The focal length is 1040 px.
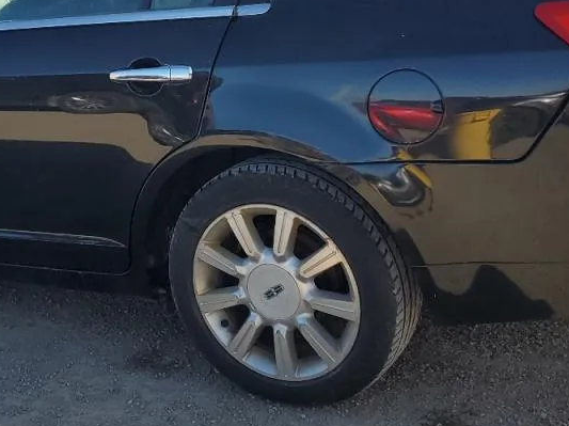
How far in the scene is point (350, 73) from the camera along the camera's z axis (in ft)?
9.60

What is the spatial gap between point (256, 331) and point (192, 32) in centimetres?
95

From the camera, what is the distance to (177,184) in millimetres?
3327

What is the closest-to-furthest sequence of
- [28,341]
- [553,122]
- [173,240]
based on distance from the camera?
[553,122], [173,240], [28,341]

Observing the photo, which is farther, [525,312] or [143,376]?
[143,376]

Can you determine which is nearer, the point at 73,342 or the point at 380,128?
the point at 380,128

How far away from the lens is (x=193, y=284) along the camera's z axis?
3312 mm

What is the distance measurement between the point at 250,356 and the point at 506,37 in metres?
1.27

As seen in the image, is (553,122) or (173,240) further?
(173,240)

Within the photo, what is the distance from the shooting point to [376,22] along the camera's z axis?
291 cm

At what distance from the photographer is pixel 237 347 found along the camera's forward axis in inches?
131

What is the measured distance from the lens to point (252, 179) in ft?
10.2

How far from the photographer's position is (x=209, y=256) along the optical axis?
10.7 feet

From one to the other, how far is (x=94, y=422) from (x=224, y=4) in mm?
1384

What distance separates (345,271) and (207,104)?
0.64 metres

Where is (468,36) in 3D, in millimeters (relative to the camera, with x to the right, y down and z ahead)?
(487, -472, 2815)

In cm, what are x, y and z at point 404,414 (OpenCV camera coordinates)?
(36, 61, 329)

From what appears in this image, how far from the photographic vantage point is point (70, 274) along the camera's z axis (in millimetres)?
3611

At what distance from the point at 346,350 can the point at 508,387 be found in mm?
578

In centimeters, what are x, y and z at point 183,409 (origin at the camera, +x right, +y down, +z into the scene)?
(-33, 63, 338)

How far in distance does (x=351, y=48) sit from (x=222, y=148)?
52 centimetres

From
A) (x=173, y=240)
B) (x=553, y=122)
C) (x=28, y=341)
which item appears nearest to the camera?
(x=553, y=122)

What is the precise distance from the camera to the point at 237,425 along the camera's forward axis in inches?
129
